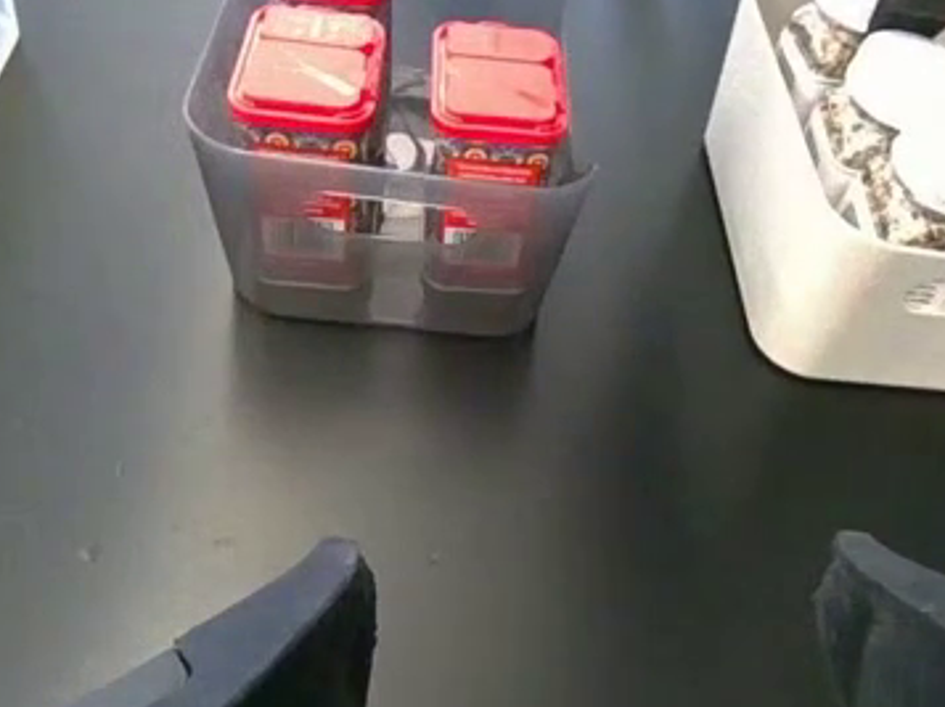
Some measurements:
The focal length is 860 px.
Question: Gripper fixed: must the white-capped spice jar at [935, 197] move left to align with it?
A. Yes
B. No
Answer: A. Yes

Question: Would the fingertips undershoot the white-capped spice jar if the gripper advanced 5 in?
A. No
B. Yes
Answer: B. Yes

